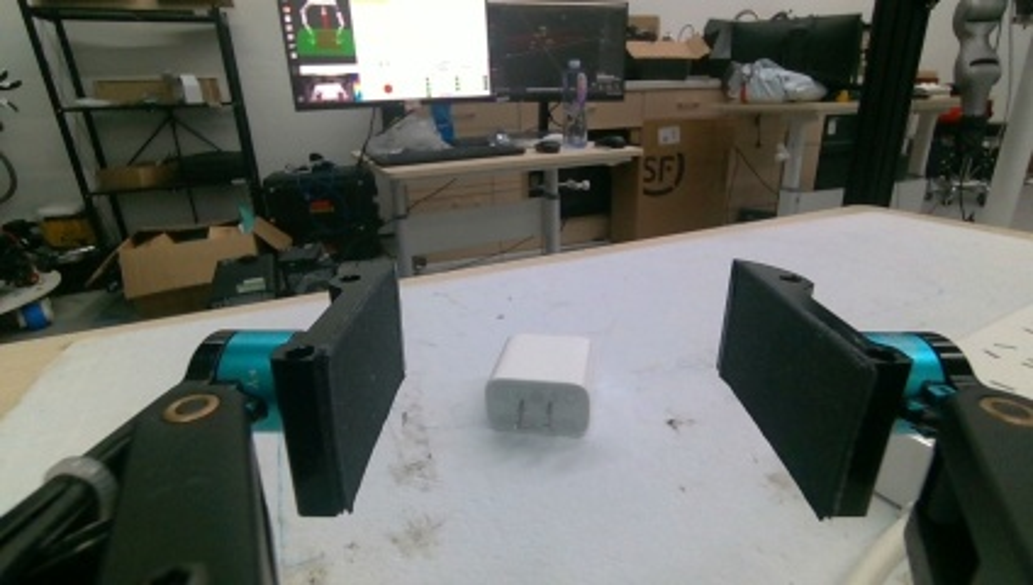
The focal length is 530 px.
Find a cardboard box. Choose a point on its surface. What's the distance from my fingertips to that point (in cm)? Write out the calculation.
Where the fingertips would meet: pixel (562, 327), depth ~ 11.4 cm
Cardboard box: pixel (673, 188), depth ~ 278.8 cm
Forward = object depth - fingertip depth = 278.8 - 11.4 = 267.4 cm
Right of the fingertips ~ 81.5 cm
Down from the fingertips ~ -55.4 cm
Straight-line distance = sqrt(forward**2 + right**2 + down**2) = sqrt(267.4**2 + 81.5**2 + (-55.4)**2) = 285.0 cm
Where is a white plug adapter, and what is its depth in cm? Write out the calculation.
Location: (537, 391)
Edges: (486, 385), (588, 385)
Apparent size = 588 - 486 = 102 px
Real size ~ 4.6 cm
Distance from the camera = focal length * real size / apparent size = 530 * 4.6 / 102 = 23.9 cm
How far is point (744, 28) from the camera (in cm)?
303.9
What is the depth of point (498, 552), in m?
0.183
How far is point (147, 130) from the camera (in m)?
2.817
